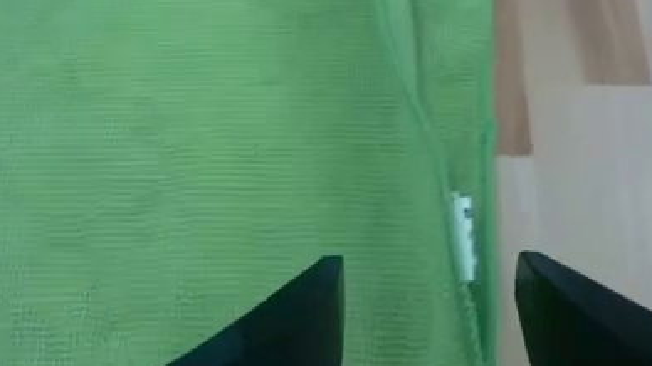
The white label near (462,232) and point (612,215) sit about 49 mm from each other.
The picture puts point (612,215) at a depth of 162 mm.
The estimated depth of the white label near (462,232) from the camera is 159 mm.
